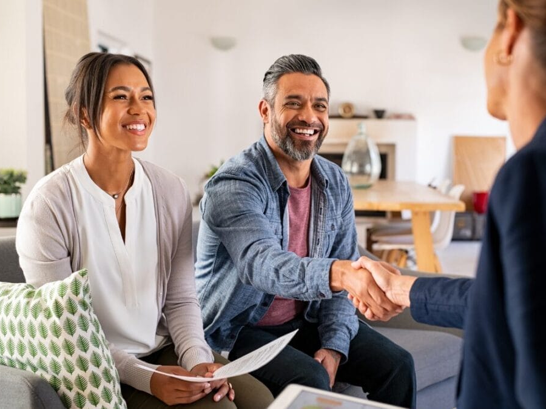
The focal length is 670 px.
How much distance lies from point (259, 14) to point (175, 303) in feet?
23.0

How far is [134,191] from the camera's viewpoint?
5.47 feet

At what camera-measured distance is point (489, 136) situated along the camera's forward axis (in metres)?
8.24

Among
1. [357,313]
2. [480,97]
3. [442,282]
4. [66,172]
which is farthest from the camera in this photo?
[480,97]

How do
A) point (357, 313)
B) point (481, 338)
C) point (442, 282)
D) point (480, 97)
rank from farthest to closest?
point (480, 97) → point (357, 313) → point (442, 282) → point (481, 338)

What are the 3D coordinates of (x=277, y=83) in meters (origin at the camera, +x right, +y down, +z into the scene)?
(0.01, -0.37, 2.06)

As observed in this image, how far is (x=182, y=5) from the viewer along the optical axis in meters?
8.16

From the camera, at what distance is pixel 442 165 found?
8322mm

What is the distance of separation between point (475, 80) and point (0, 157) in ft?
18.8

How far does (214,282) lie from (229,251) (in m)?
0.17

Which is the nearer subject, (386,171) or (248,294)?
(248,294)

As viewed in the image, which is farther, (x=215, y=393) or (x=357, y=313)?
(x=357, y=313)

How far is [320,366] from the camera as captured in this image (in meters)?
1.77

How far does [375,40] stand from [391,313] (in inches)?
282

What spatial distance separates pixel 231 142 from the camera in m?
8.27

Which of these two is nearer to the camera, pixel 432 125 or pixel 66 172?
pixel 66 172

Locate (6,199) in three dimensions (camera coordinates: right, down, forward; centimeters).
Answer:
(-156, -3, 398)

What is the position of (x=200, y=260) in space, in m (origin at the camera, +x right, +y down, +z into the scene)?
(-0.22, 0.17, 2.03)

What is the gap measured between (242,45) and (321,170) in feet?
21.2

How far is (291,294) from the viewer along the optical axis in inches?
64.7

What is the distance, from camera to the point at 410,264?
5.06 metres

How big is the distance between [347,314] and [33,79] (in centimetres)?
374

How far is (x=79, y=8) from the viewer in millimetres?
5673
